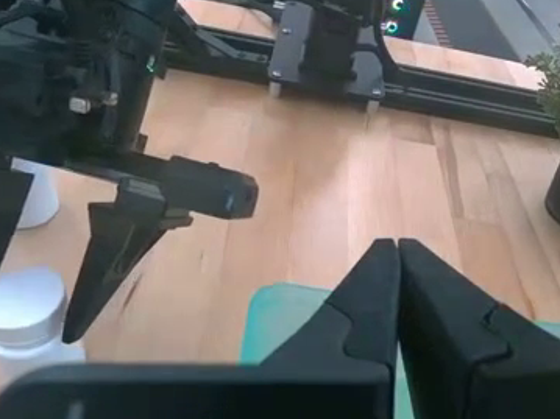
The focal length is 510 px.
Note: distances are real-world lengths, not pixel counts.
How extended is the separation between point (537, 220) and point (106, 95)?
389mm

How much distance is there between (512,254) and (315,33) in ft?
0.951

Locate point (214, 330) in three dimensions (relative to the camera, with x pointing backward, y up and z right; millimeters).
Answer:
(-331, -76, -40)

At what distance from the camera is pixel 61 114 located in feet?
0.681

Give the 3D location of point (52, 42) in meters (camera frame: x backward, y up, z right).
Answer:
(-0.201, 0.063, -0.084)

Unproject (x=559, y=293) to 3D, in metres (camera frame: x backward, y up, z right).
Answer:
(-0.387, -0.069, 0.226)

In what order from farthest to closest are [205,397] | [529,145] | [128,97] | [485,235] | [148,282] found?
[529,145] → [485,235] → [148,282] → [128,97] → [205,397]

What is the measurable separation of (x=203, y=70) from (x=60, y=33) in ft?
1.065

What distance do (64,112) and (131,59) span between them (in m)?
0.045

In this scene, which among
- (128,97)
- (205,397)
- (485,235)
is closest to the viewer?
(205,397)

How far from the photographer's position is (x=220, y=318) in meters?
0.338

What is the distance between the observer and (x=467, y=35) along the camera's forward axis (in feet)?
9.025

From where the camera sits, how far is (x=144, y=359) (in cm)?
31.3

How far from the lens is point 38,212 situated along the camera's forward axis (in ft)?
1.214

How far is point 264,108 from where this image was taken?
1.715 feet

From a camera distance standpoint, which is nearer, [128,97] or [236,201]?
[236,201]

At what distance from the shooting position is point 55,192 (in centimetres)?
38.6

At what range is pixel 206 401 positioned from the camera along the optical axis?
3.6 cm

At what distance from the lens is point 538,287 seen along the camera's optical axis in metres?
0.389

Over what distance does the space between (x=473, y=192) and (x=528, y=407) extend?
452 mm

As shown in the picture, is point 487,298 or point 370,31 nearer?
point 487,298

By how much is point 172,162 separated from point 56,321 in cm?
9.7
